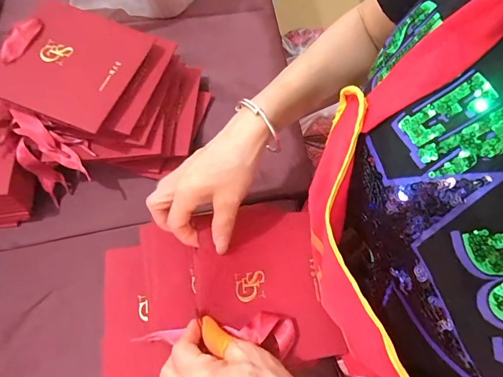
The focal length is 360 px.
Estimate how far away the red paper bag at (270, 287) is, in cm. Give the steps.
Edge pixels: (301, 210), (301, 361)
Actual span ≈ 14.7 cm
Span in the image = 361 - 210 = 151 px
Distance from the camera = focal length · actual span / span in the image = 360 · 14.7 / 151 = 35.0 cm
